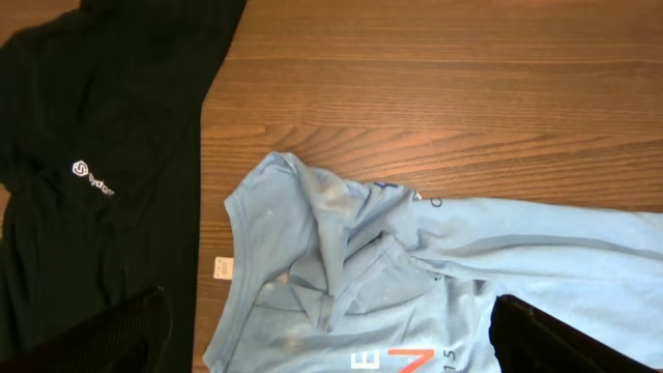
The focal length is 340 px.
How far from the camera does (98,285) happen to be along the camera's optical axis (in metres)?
0.397

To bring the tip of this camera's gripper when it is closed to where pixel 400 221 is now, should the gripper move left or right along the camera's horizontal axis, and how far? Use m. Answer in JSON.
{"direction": "right", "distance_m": 0.083}

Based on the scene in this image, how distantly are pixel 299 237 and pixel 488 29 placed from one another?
14.44 inches

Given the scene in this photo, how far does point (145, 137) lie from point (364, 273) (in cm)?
31.3

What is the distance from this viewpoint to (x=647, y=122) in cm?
43.7

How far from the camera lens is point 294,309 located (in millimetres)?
409

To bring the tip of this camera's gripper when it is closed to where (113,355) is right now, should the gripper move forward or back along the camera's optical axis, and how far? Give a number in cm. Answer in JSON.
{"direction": "back", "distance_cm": 2.2}

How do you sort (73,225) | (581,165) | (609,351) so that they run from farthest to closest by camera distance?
(581,165)
(73,225)
(609,351)

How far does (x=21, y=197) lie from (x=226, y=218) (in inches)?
9.56

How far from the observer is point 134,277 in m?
0.400

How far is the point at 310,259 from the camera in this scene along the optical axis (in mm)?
413

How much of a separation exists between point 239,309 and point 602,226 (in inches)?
18.44

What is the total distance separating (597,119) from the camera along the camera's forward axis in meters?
0.436

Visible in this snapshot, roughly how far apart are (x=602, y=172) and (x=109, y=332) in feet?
1.767

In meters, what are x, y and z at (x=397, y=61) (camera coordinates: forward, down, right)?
(0.436, -0.163, 0.083)

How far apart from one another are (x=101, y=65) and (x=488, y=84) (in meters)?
0.493

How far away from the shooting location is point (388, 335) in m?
0.409

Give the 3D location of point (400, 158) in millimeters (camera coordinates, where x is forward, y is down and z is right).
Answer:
(428, -37, 86)

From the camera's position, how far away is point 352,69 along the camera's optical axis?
434 mm

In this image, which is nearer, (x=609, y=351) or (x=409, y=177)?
(x=609, y=351)

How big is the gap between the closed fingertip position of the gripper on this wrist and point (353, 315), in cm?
33.7

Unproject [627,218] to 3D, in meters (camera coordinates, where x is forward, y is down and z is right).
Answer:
(0.427, 0.040, 0.377)

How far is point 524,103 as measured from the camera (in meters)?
0.435

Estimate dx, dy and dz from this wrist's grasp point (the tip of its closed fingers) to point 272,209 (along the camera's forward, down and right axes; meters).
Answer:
(0.322, -0.006, -0.073)

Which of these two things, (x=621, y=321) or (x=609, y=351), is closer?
(x=609, y=351)

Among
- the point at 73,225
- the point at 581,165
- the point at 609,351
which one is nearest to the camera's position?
the point at 609,351

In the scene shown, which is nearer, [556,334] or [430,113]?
[556,334]
